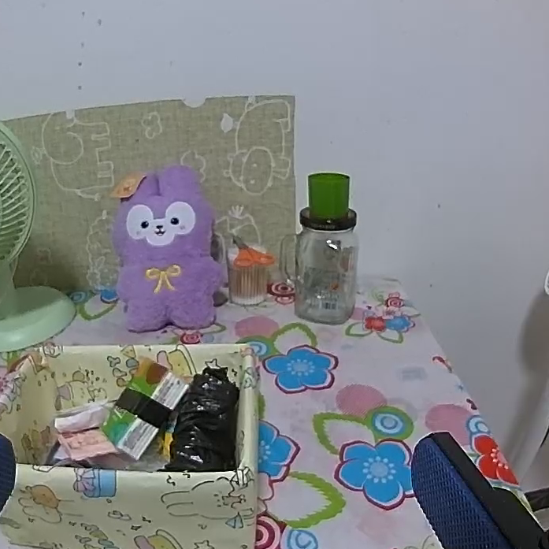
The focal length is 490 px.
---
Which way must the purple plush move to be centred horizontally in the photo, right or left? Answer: right
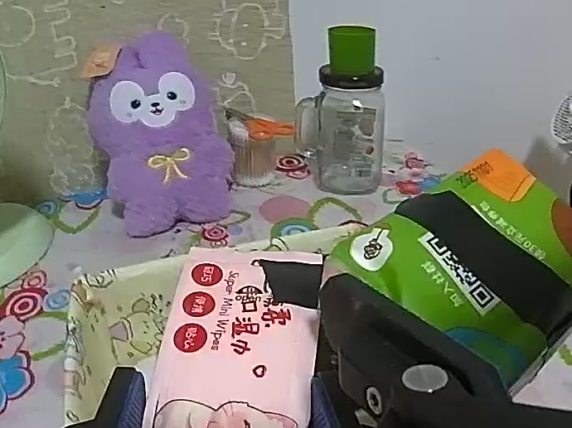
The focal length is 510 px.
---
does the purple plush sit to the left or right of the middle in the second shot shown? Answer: left
